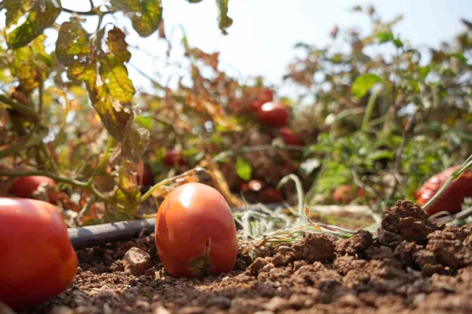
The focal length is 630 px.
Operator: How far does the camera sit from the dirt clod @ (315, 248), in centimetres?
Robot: 35.3 cm
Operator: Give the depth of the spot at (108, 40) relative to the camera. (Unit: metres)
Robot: 0.414 m
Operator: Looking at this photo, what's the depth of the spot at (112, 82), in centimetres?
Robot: 42.0 cm
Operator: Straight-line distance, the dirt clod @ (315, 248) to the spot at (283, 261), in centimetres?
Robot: 1.9 cm
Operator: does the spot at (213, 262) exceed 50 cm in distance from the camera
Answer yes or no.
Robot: No
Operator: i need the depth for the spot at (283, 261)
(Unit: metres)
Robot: 0.357 m
